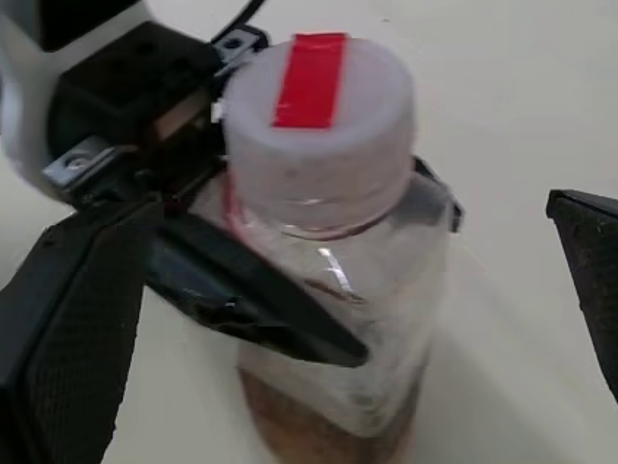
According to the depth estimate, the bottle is 11 cm from the camera.
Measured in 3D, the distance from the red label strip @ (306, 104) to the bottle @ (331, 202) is 2 cm.
